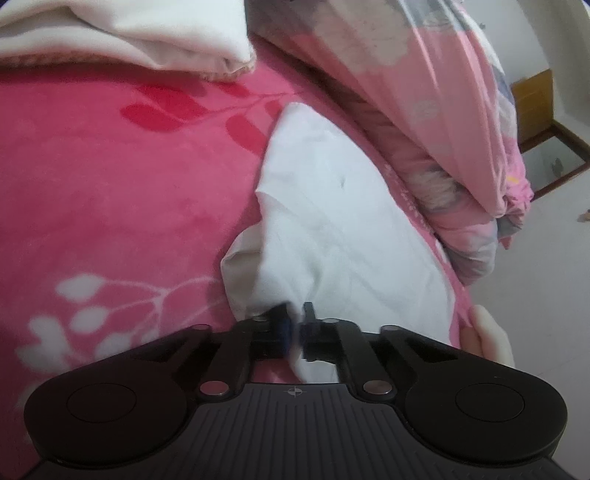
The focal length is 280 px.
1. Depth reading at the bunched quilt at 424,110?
About 362 millimeters
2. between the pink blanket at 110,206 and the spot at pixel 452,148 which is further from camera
The spot at pixel 452,148
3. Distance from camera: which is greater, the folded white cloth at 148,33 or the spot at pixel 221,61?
The spot at pixel 221,61
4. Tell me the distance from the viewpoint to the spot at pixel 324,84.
About 446 millimeters
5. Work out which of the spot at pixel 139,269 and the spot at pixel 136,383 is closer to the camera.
The spot at pixel 136,383
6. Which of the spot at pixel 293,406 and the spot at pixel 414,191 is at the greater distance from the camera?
The spot at pixel 414,191
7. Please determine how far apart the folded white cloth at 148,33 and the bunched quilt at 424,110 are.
About 391 millimeters
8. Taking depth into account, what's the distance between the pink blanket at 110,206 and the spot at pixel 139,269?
About 33 millimeters
